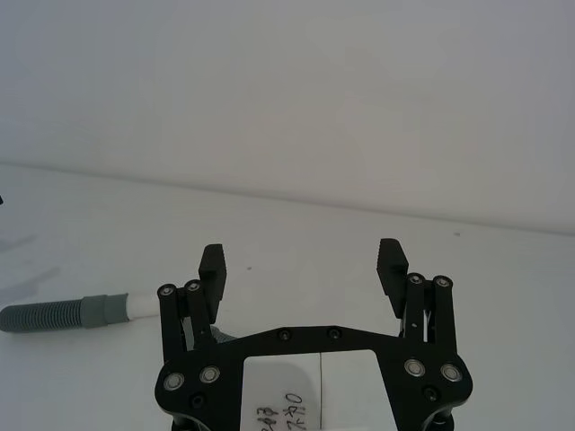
Query: Judging by depth only, is point (491, 150) nearer to the viewer than point (396, 345)?
[A] Yes [B] No
Result: B
Query: what's the real distance point (396, 345) to point (199, 381)
[A] 3 cm [B] 2 cm [C] 6 cm
Result: C
Query: Of the two, point (545, 72) and point (548, 188), which is closest to the camera?
[A] point (548, 188) [B] point (545, 72)
Result: B
